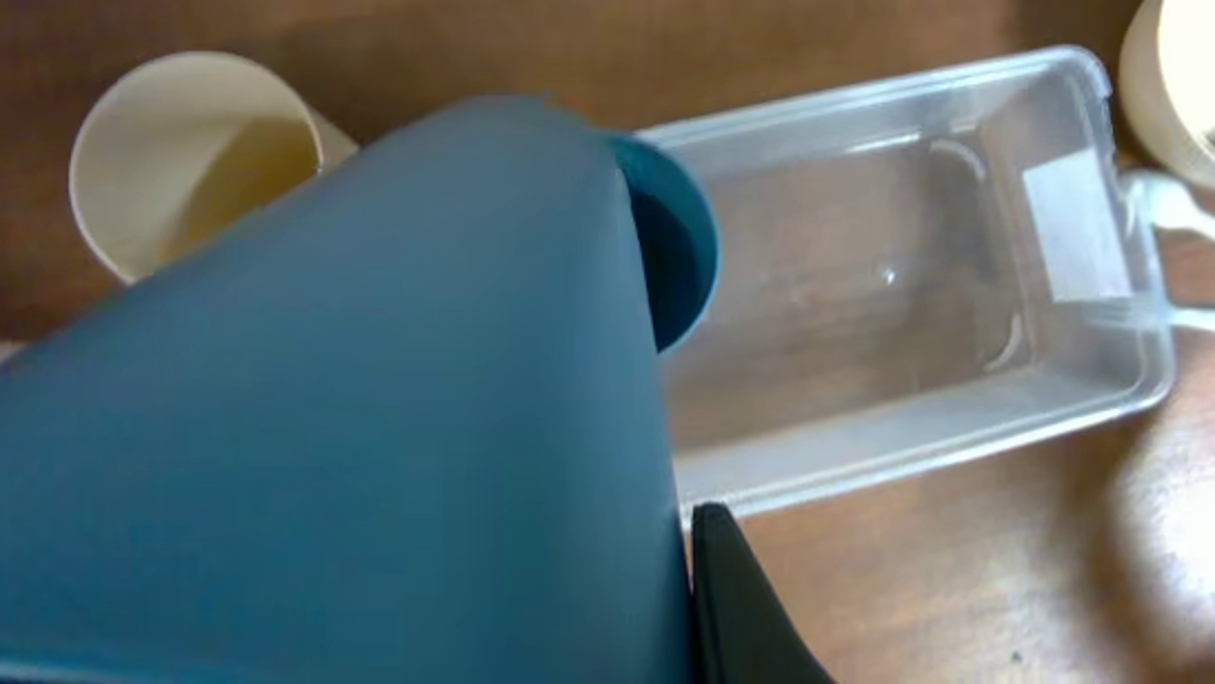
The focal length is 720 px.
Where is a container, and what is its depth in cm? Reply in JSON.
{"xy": [900, 349], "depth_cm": 44.7}
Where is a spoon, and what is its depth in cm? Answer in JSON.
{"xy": [1167, 203], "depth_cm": 45.9}
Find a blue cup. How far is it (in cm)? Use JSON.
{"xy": [683, 205], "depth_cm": 28.0}
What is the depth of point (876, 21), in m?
0.460
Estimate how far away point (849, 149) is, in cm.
45.1
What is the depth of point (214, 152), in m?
0.317
